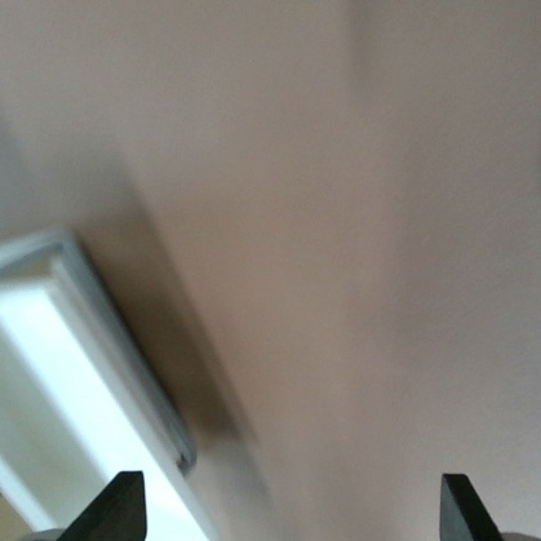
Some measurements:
Compute the distance along the gripper's forward axis from the finger tips to the open drawer @ x=51, y=409. 28.5 cm.
Looking at this frame, should the TCP go left to align with the open drawer @ x=51, y=409? Yes.
